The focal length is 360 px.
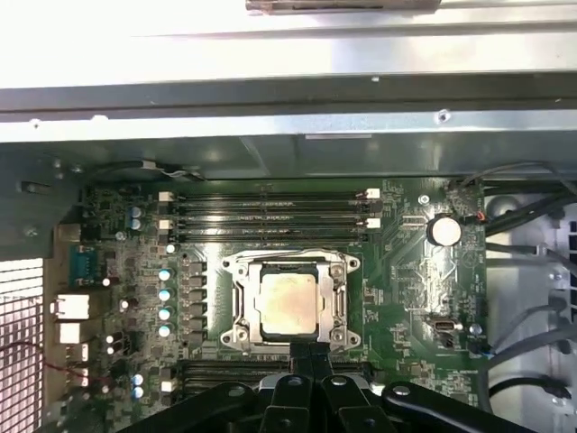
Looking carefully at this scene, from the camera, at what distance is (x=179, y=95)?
0.12 m

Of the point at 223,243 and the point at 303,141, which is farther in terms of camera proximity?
the point at 223,243

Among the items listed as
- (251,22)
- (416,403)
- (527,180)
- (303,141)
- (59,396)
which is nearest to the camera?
(416,403)

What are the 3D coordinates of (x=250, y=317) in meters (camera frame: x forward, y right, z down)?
(0.258, -0.026, 0.070)

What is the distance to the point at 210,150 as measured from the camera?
19.4 cm

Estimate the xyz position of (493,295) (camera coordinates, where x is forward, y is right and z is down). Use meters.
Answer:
(0.269, 0.157, 0.057)

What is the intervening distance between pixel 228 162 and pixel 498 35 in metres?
0.24

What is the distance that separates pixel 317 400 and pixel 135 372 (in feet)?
0.67

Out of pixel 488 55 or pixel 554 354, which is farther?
pixel 488 55

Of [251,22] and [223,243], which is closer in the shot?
[223,243]

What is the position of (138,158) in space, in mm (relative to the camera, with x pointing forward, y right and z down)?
(214, -89, -37)

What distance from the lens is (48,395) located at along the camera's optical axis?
0.778ft

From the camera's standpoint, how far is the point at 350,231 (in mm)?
261

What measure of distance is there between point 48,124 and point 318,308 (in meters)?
0.20

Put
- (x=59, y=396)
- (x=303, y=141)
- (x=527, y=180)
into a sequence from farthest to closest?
(x=527, y=180)
(x=59, y=396)
(x=303, y=141)

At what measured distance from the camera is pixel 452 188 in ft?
0.85

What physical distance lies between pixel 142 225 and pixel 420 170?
0.20 meters

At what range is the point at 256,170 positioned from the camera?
9.30 inches

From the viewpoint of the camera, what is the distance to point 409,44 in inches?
11.47

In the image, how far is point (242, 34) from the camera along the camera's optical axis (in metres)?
0.30

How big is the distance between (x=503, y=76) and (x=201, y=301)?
22.9 centimetres

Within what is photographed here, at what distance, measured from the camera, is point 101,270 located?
27.2 cm

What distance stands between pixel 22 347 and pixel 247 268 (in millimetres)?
148
